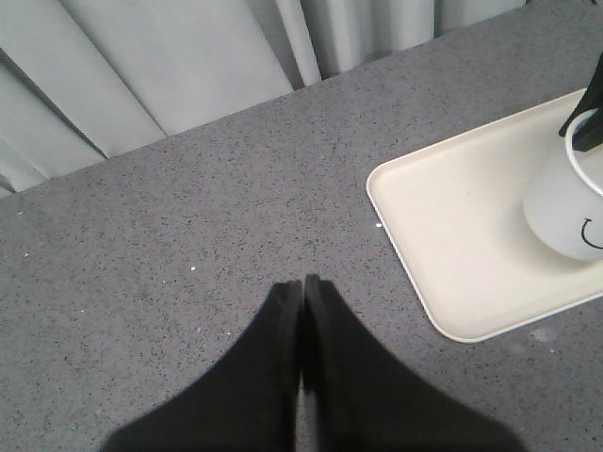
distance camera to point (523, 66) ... 0.59 meters
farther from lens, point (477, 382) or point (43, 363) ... Point (43, 363)
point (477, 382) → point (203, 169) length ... 0.40 meters
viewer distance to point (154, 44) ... 0.55 meters
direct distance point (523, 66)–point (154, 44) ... 0.46 meters
